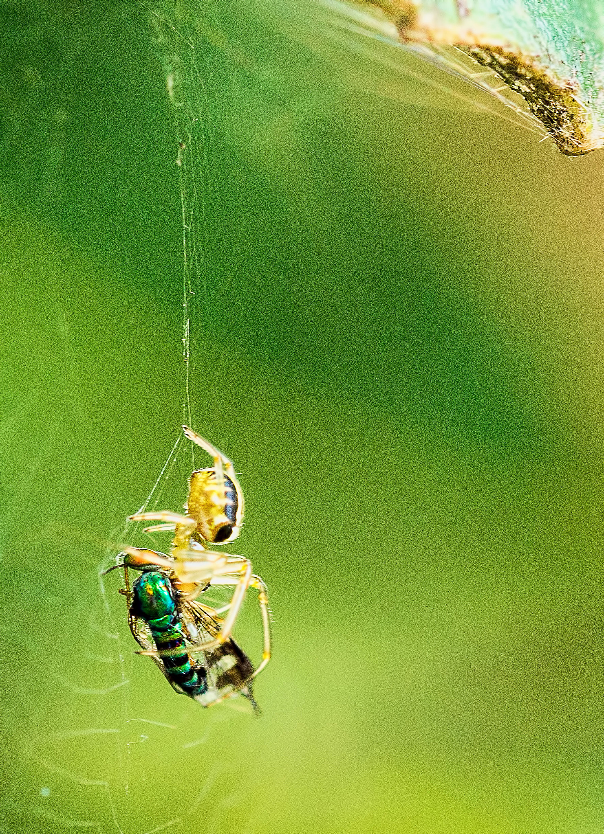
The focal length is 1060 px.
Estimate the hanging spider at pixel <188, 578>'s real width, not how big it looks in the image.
0.6 cm

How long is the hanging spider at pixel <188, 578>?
1.1 cm

